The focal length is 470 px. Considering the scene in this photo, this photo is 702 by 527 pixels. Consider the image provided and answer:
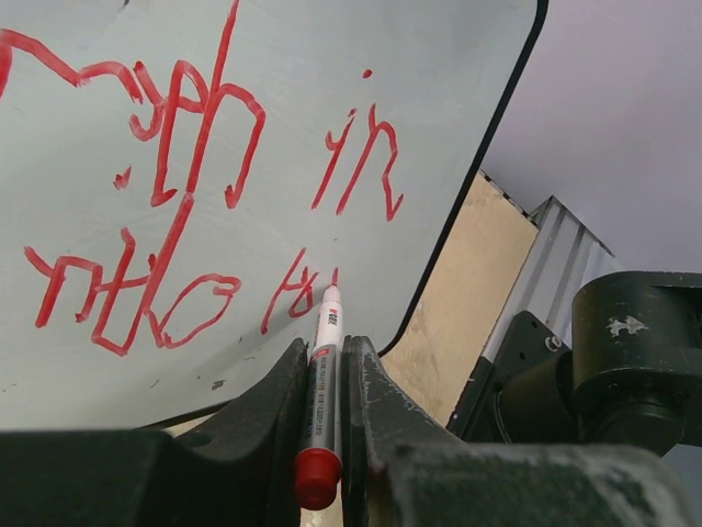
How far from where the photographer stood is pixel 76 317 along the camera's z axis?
0.507 ft

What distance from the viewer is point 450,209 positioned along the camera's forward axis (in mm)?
234

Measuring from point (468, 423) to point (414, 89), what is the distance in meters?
0.229

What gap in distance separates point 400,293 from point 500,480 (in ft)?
0.735

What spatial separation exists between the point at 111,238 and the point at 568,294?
0.425 m

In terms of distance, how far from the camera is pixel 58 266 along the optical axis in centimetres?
14.1

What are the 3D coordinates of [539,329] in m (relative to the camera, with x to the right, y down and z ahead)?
(0.158, 0.056, 0.391)

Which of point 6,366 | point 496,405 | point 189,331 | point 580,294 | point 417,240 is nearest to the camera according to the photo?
point 6,366

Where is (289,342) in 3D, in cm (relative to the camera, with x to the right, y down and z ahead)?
(-3.0, 3.7, 22.5)

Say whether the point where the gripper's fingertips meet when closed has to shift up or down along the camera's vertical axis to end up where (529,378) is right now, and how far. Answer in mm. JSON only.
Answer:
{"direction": "down", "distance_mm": 50}

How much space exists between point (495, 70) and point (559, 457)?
0.190 metres

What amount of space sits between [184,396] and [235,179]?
106mm

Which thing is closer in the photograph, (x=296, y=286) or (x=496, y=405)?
(x=296, y=286)

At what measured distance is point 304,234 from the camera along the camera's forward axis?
0.189 metres

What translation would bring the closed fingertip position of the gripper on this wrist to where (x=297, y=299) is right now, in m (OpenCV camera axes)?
(-0.018, -0.010, 0.063)

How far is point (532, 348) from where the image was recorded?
0.376m

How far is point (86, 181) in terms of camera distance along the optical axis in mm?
131

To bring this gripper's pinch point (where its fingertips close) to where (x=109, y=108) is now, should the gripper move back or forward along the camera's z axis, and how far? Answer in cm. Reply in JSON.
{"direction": "back", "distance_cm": 2.5}

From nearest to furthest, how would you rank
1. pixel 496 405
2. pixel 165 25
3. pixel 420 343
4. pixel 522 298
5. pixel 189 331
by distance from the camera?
pixel 165 25 → pixel 189 331 → pixel 496 405 → pixel 420 343 → pixel 522 298

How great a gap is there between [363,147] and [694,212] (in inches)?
17.76

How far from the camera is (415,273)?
0.825ft

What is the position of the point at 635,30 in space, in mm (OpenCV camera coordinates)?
(254, -208, 413)

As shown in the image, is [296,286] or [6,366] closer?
[6,366]

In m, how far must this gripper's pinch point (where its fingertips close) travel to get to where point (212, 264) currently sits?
0.057

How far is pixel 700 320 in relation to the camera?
238mm

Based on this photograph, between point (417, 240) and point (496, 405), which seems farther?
point (496, 405)

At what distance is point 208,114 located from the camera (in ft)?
0.458
